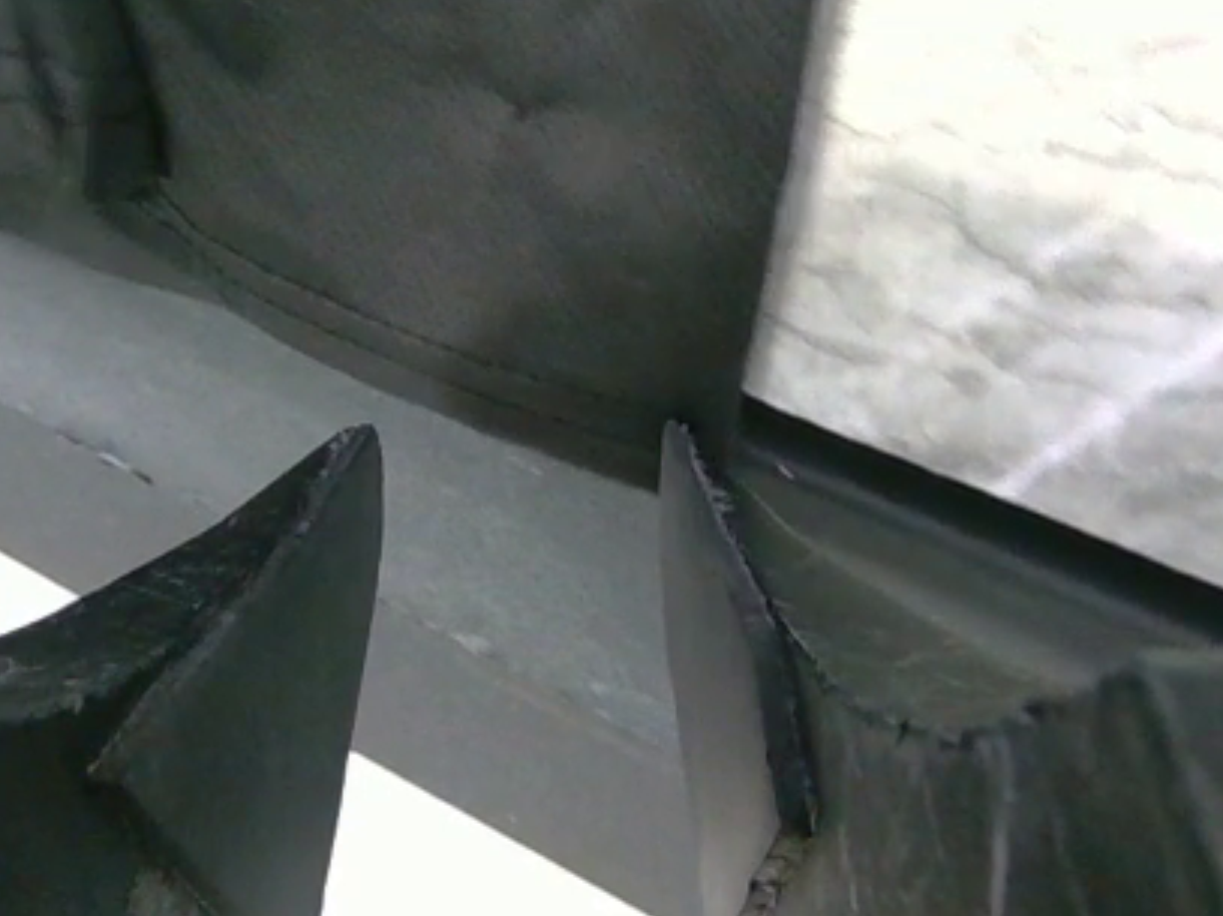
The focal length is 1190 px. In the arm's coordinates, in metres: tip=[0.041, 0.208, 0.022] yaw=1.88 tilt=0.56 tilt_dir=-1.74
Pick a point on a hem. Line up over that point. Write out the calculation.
Hem: pixel (446, 367)
Where the gripper would land: (547, 427)
Offset right in the image ~ -0.015 m
Offset up in the image ~ 0.006 m
Image right, in the arm's axes = (cos(yaw), sin(yaw)) = (cos(1.88), sin(1.88)) = (-0.304, 0.953)
Image up, in the arm's axes = (-sin(yaw), cos(yaw)) = (-0.953, -0.304)
Move = offset right * image right + offset up * image up = -0.015 * (-0.304, 0.953) + 0.006 * (-0.953, -0.304) = (-0.001, -0.016) m
New position = tip + move = (0.041, 0.208) + (-0.001, -0.016) = (0.040, 0.192) m
Distance to move = sqrt((-0.001)**2 + (-0.016)**2) = 0.016 m
Lined up already (within 0.02 m)? 0.016 < 0.02, so yes
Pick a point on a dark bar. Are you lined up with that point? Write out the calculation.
Dark bar: pixel (476, 593)
Where the gripper would land: (547, 427)
Offset right in the image ~ -0.015 m
Offset up in the image ~ -0.044 m
Image right, in the arm's axes = (cos(yaw), sin(yaw)) = (cos(1.88), sin(1.88)) = (-0.304, 0.953)
Image up, in the arm's axes = (-sin(yaw), cos(yaw)) = (-0.953, -0.304)
Move = offset right * image right + offset up * image up = -0.015 * (-0.304, 0.953) + (-0.044) * (-0.953, -0.304) = (0.046, -0.001) m
New position = tip + move = (0.041, 0.208) + (0.046, -0.001) = (0.087, 0.207) m
Distance to move = sqrt(0.046**2 + (-0.001)**2) = 0.046 m
Lined up (within 0.02 m)? 0.046 >= 0.02, so no
